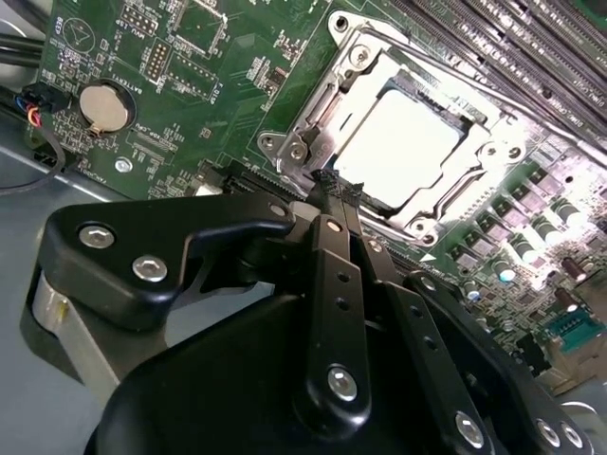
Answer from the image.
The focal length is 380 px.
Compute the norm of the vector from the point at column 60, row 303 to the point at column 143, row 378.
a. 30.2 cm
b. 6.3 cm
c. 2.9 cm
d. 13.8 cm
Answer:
c
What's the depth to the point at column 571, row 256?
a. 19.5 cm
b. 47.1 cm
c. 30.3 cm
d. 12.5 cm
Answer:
a
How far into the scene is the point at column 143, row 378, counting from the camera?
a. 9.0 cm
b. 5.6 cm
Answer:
b
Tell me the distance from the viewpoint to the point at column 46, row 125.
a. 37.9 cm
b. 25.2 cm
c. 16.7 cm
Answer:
c
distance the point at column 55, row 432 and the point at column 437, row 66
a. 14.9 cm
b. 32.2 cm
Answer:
b
